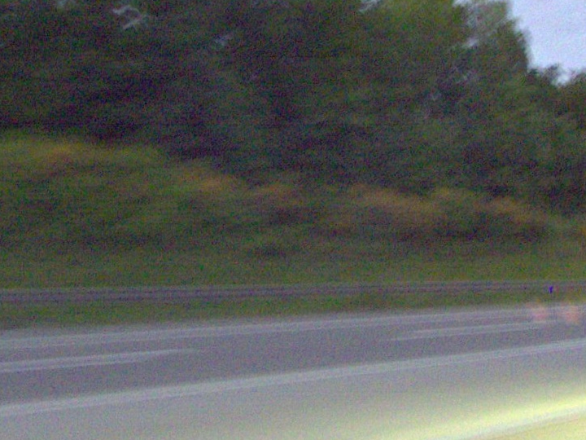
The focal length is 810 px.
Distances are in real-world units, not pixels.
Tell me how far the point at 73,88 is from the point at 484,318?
21.4 metres

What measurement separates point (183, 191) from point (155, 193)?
4.06ft

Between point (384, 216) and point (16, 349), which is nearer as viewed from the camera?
point (16, 349)

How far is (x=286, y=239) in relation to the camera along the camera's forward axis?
31478 mm

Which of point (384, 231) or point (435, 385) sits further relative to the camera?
point (384, 231)

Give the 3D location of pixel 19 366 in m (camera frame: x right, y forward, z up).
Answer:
(-4.08, 11.79, -2.09)

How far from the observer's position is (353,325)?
20.1 metres

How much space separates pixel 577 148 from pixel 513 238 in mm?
23805

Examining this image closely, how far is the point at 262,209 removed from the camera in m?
31.7

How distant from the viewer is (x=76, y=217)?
27.1 metres

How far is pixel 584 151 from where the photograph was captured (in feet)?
210

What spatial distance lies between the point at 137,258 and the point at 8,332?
8509 mm

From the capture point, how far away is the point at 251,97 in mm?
43467

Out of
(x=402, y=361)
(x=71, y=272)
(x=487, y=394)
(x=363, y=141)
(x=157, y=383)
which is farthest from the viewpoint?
(x=363, y=141)

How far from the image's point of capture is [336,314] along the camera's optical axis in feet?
80.2

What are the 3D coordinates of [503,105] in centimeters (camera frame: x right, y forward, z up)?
(1679, 6579, 877)

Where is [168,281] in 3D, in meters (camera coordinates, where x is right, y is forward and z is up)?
(-4.01, 25.71, -1.90)

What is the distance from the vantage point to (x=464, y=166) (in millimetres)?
52203

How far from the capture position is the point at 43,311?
66.2ft

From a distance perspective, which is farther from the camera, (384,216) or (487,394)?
(384,216)

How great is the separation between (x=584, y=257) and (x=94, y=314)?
33855mm

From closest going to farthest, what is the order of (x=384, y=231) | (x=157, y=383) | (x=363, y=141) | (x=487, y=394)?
1. (x=487, y=394)
2. (x=157, y=383)
3. (x=384, y=231)
4. (x=363, y=141)

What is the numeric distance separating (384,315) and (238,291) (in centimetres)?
443
